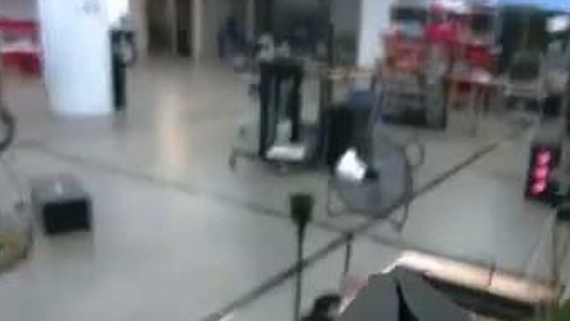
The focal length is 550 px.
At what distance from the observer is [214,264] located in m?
2.704

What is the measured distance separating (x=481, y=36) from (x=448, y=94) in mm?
625

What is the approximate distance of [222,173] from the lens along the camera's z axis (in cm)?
405.7

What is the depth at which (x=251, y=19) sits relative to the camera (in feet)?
18.427

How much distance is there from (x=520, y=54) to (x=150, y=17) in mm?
3688

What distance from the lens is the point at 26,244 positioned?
113.04 inches

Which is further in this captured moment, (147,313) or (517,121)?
(517,121)

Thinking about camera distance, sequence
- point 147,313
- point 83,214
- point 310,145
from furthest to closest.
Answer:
point 310,145
point 83,214
point 147,313

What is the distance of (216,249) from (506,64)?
3.594 m

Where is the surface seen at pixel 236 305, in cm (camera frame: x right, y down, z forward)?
(-20.9, 63.1, 236.7)

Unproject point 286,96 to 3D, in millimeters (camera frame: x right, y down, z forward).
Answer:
(25, -503, 4431)

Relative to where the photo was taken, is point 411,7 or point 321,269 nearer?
point 321,269

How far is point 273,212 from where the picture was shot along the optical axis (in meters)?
3.372

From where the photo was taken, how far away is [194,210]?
3374mm

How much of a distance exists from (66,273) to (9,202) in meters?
0.957

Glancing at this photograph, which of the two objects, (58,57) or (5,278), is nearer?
(5,278)

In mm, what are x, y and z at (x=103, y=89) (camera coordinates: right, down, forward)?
(-1611, -622, 5158)

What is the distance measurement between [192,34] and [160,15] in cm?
37.3

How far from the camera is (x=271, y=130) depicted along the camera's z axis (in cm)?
431.0

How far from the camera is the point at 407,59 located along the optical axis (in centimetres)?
511.6

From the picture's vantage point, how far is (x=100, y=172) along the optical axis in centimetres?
401.1

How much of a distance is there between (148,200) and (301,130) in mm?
1541

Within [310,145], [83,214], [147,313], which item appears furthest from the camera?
[310,145]
